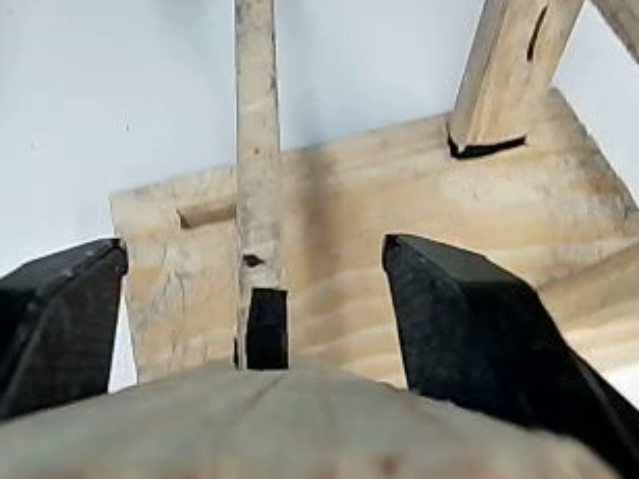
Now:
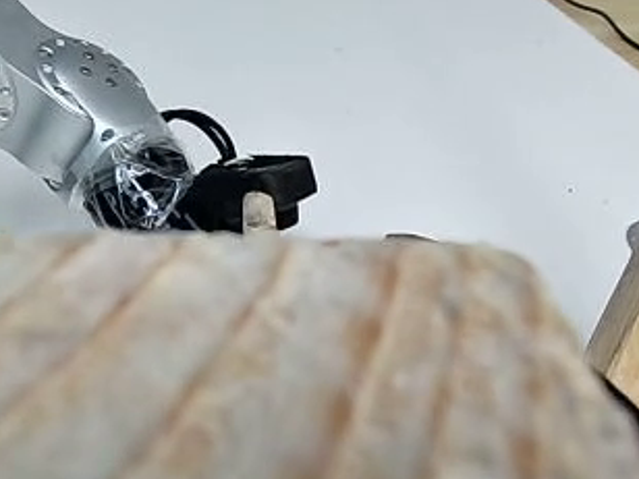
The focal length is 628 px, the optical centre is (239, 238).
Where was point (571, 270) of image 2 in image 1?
out of view
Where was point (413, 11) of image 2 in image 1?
out of view
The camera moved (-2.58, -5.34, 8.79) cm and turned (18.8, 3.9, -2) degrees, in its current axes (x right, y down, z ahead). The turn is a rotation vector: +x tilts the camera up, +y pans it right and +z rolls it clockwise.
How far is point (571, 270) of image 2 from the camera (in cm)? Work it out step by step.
Match in image 1: out of view, so can't triangulate
Depth ≈ 36.5 cm
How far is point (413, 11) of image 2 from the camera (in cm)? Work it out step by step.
Match in image 1: out of view, so can't triangulate
Depth ≈ 65.2 cm
